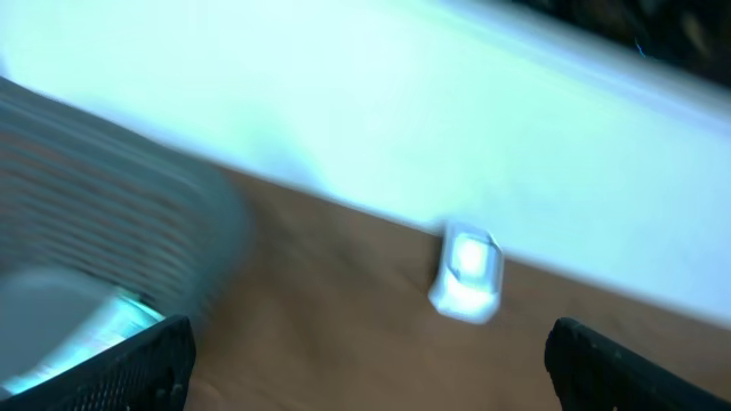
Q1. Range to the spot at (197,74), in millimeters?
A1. 539 mm

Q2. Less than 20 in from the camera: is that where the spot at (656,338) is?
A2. no

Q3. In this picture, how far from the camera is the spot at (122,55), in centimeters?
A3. 53.4 cm

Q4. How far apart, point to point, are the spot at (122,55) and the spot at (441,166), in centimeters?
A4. 50.0 cm

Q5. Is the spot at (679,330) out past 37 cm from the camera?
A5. yes

